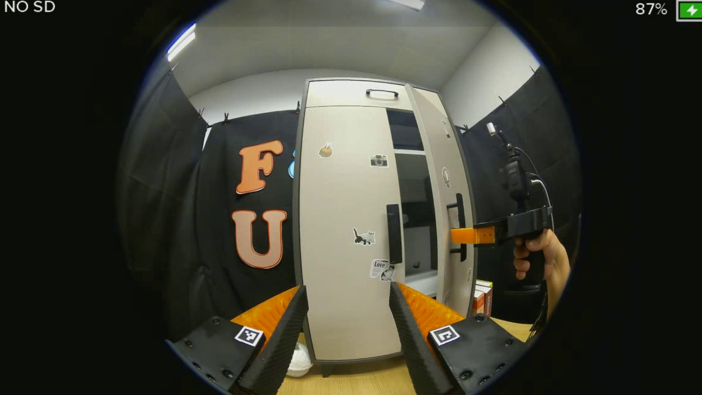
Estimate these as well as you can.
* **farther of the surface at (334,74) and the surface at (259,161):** the surface at (334,74)
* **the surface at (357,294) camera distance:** 42.2 centimetres
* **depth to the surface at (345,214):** 46.8 centimetres
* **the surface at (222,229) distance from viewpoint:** 94.5 centimetres
